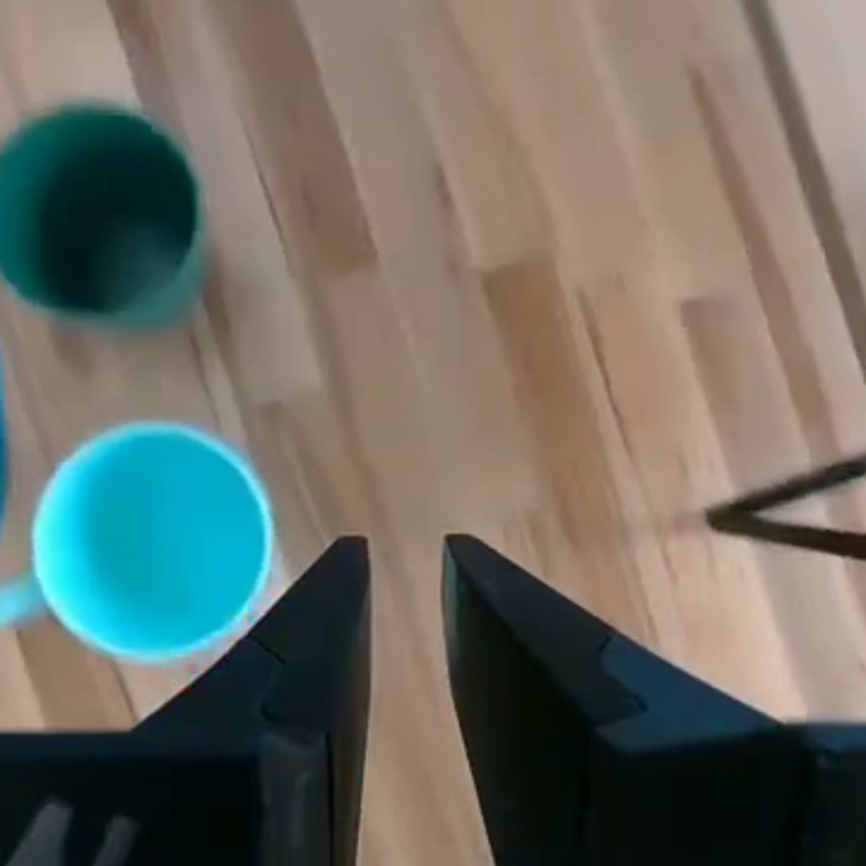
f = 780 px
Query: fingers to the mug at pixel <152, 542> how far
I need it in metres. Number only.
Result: 0.271
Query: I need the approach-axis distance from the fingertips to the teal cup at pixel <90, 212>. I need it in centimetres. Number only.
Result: 26.7
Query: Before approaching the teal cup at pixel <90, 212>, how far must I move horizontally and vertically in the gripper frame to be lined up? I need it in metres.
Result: 0.123 to the left / 0.027 up
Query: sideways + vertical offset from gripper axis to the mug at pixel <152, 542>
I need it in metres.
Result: 0.097 to the left / 0.117 down
